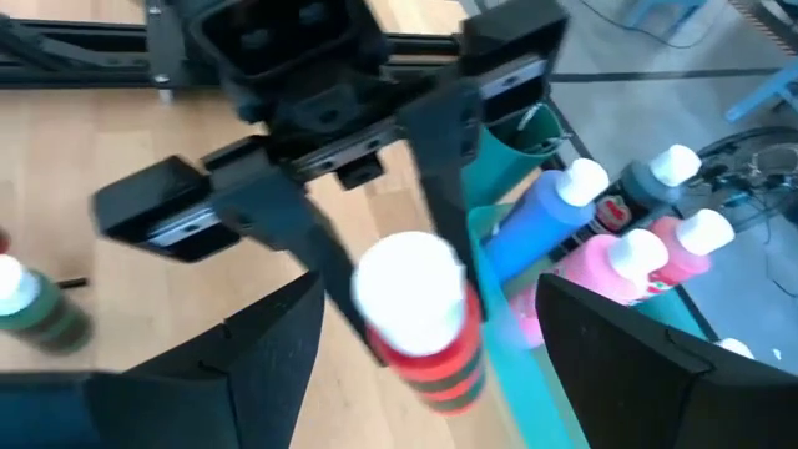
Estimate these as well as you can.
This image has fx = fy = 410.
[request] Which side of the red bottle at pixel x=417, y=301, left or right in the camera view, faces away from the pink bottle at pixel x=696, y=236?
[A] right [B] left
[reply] B
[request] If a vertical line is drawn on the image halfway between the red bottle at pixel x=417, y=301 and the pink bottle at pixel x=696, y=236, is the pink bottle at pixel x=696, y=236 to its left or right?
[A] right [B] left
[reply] A
